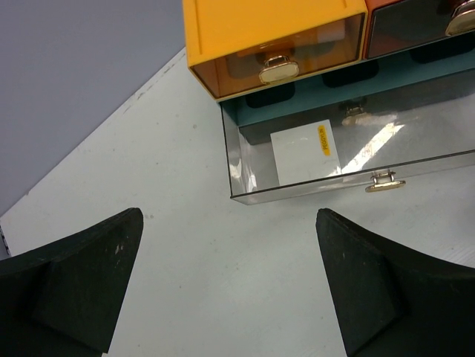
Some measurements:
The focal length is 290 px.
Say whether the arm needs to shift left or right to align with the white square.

right

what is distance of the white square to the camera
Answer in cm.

about 35.7 cm

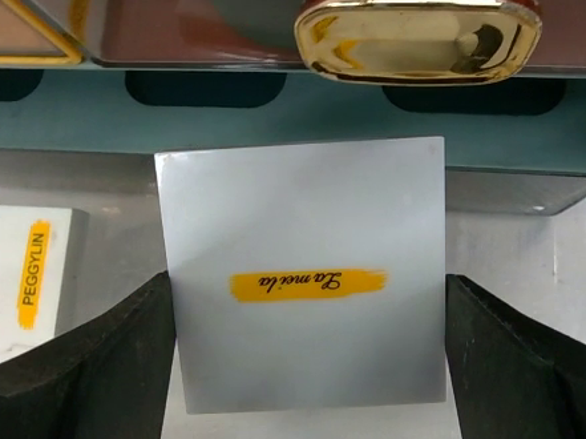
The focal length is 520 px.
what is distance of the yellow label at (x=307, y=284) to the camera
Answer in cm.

about 13.9 cm

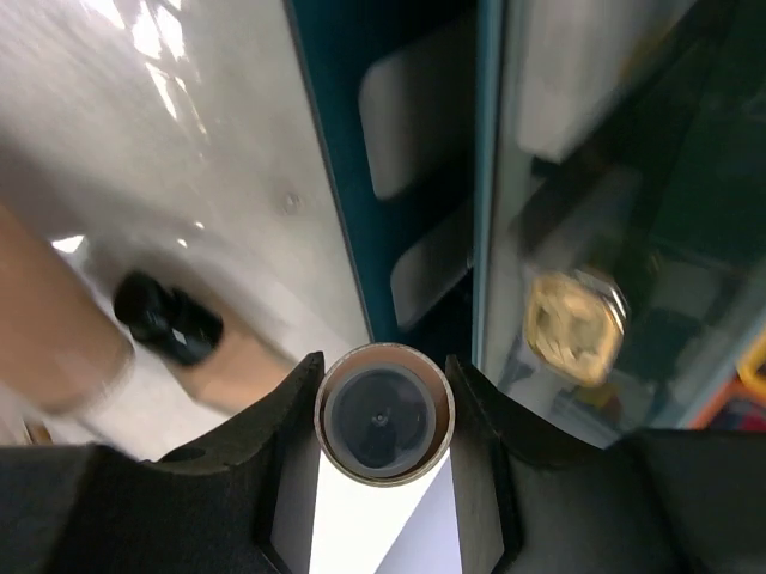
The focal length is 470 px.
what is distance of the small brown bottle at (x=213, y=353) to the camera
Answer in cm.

about 16.0 cm

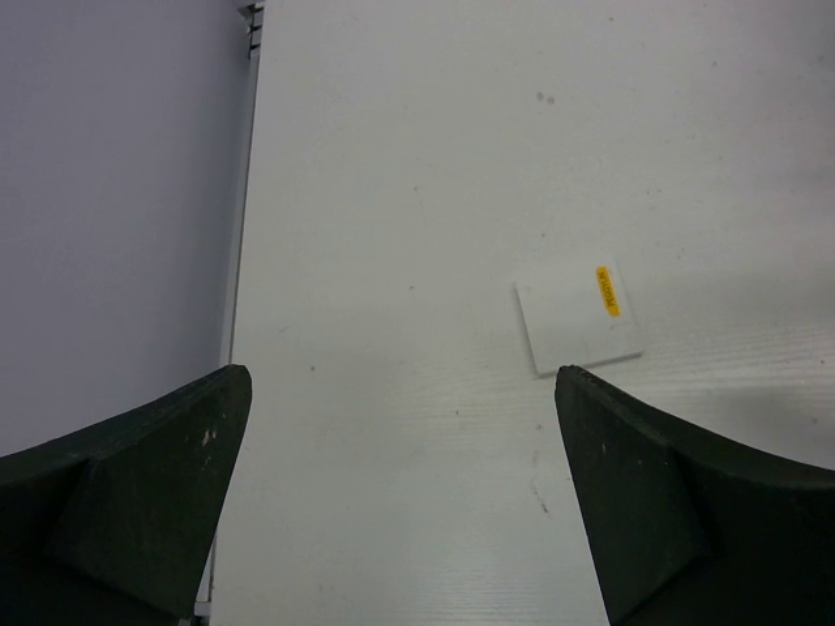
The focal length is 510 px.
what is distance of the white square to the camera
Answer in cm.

about 37.1 cm

